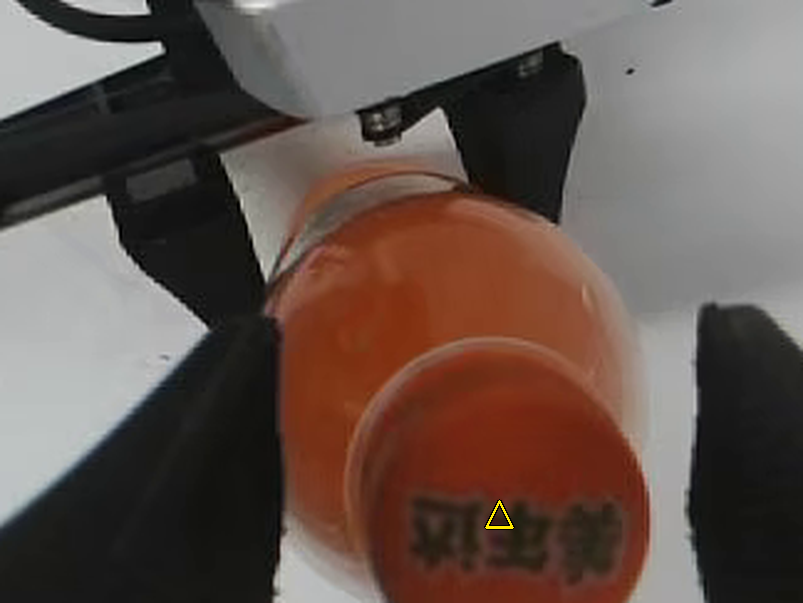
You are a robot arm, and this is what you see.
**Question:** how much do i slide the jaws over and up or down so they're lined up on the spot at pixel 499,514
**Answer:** right: 0.0 cm, down: 0.7 cm

